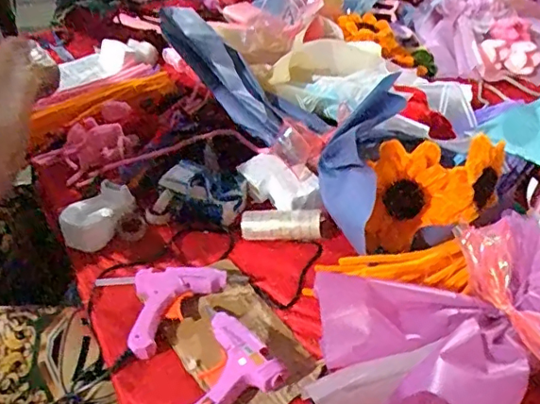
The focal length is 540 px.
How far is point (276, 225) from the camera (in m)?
0.657
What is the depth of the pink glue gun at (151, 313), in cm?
61.2
